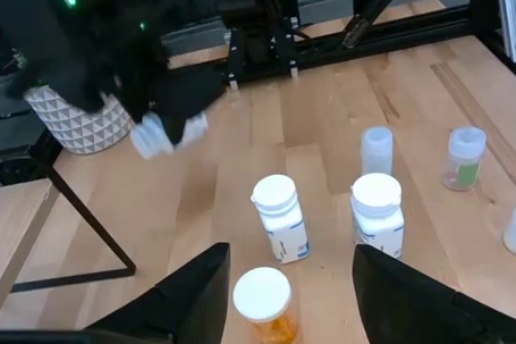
viewer distance to the white bottle seen at <273, 196>:
0.33 m
depth reading for the white cap seen at <261, 293>:
0.29 m
the white bottle seen at <273, 196> width estimate:
0.04 m
object width the white cap seen at <261, 293>:
0.05 m
